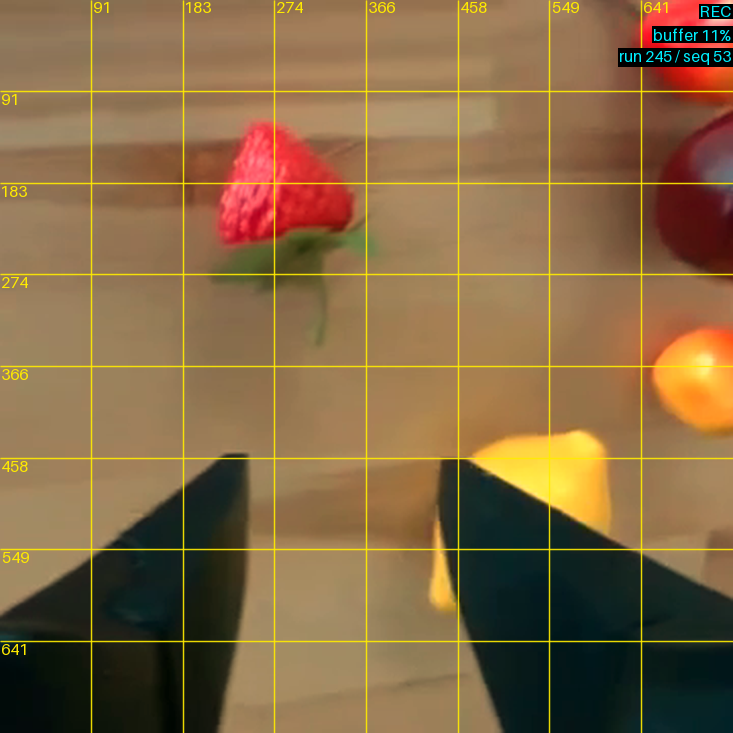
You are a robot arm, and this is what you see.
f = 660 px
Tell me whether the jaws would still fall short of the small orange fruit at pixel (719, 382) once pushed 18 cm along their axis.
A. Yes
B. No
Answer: B
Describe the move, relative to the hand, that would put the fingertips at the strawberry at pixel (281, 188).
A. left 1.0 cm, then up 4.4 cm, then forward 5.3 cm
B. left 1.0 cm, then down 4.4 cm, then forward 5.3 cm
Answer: A
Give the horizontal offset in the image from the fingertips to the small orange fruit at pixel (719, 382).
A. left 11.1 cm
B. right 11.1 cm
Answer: B
